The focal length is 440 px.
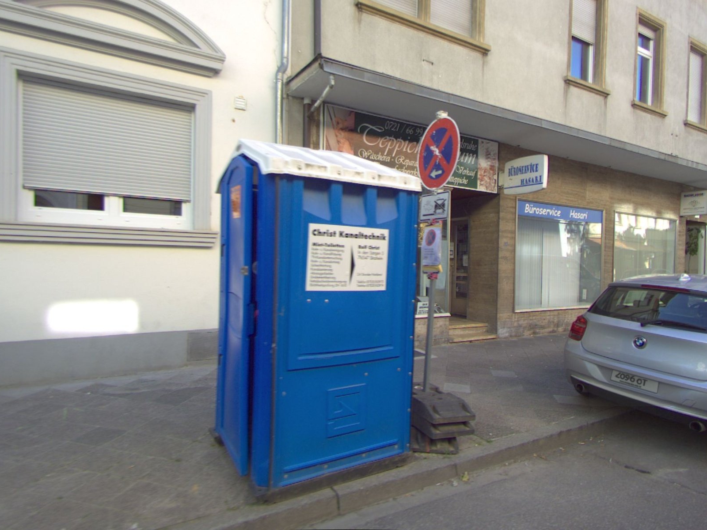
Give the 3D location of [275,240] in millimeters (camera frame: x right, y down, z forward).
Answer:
(-461, -143, 2580)

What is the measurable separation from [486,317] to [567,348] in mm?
3782

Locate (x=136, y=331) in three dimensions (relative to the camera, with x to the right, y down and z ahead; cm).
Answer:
(-254, 75, 506)

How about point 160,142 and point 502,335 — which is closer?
point 160,142

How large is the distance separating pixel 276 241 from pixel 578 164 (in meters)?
8.85

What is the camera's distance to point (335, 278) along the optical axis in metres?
2.77

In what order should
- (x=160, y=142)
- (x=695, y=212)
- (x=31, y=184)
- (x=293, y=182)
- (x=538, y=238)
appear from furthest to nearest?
(x=695, y=212)
(x=538, y=238)
(x=160, y=142)
(x=31, y=184)
(x=293, y=182)

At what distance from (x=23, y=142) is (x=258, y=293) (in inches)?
151

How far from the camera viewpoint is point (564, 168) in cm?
912

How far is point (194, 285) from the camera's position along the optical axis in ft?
17.7

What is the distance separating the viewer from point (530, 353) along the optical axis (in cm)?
674

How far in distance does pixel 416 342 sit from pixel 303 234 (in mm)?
4849

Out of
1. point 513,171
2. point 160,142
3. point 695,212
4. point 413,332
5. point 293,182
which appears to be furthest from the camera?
point 695,212

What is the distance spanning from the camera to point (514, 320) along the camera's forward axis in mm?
8391

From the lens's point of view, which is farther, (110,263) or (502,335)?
(502,335)

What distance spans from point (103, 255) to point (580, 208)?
9033 mm

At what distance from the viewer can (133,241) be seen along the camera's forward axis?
198 inches

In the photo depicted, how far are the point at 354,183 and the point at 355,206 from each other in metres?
0.15

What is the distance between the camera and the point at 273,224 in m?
2.56

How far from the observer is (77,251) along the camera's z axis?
4.73 m

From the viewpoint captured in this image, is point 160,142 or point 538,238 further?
point 538,238

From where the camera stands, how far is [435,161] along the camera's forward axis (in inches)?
145

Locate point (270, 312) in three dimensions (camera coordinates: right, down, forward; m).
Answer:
(-0.49, 0.27, 2.58)
